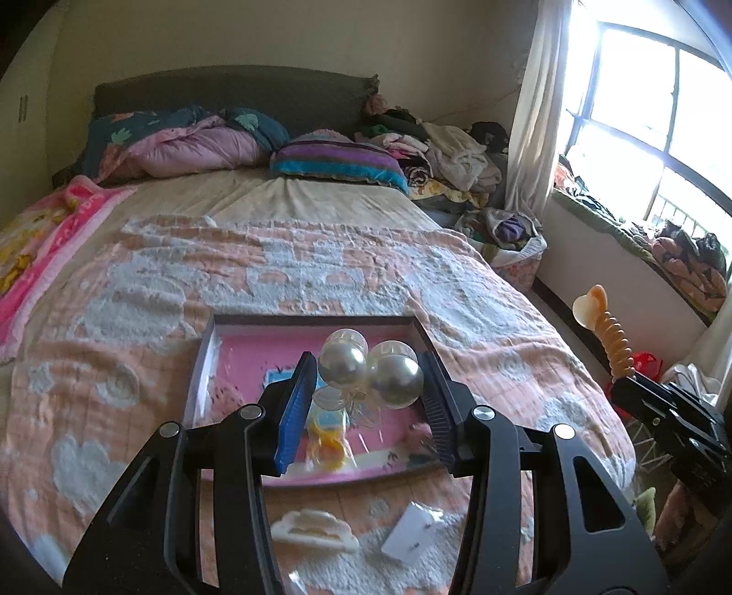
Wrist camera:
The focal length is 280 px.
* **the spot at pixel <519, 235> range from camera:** 141.6 centimeters.
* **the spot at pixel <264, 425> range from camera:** 7.2 centimeters.
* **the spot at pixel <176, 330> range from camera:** 34.0 centimeters.
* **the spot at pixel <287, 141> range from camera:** 114.1 centimeters.
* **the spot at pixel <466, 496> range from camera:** 23.6 centimeters.
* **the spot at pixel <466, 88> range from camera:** 180.4 centimeters.
